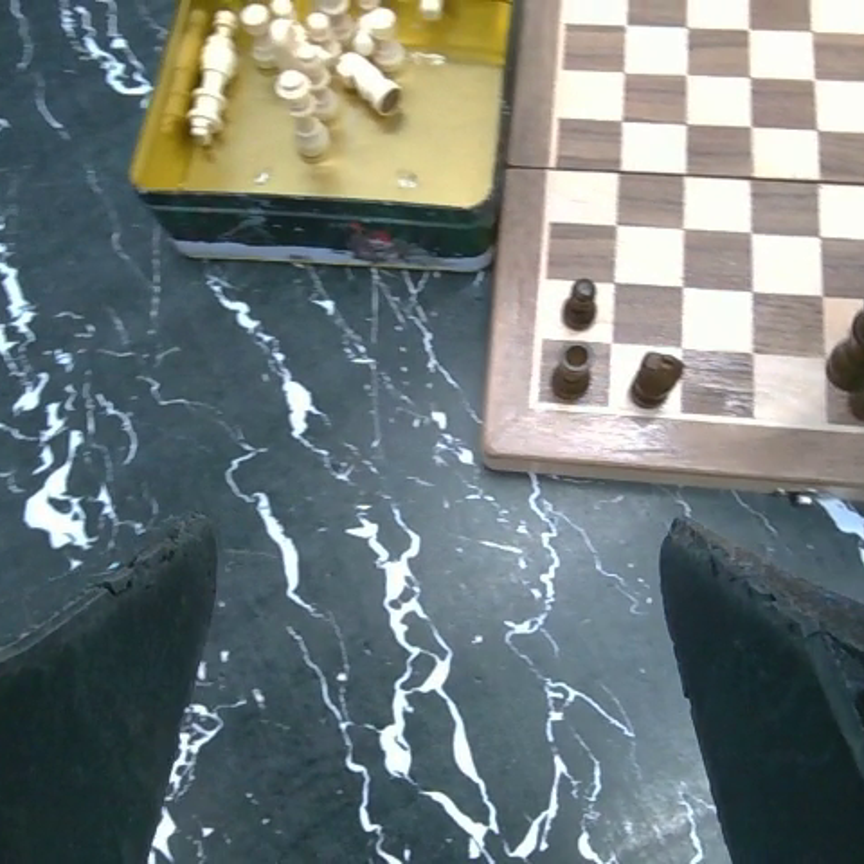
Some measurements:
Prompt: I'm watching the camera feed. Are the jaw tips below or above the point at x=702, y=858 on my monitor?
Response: above

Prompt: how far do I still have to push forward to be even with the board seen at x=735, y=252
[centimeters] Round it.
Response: 21

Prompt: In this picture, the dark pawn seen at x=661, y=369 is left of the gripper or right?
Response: right

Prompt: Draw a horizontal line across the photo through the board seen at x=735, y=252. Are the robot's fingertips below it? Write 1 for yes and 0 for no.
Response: 1

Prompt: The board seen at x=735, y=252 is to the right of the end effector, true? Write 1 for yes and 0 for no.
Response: 1

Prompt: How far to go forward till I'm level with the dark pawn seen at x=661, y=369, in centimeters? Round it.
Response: 13

